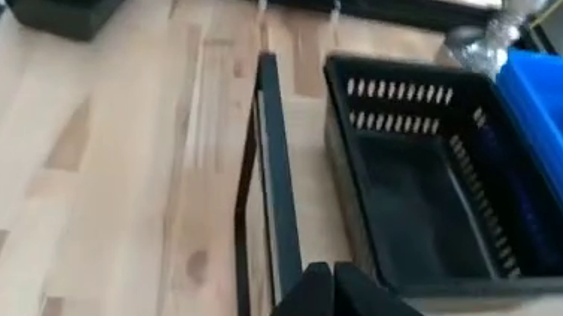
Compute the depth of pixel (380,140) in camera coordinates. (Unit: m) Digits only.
0.340
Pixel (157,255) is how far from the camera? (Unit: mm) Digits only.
418
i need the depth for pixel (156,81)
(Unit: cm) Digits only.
57.8
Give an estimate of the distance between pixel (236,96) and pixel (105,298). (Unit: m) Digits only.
0.292
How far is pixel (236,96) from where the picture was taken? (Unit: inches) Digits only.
23.2
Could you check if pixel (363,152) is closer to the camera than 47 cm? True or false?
True.
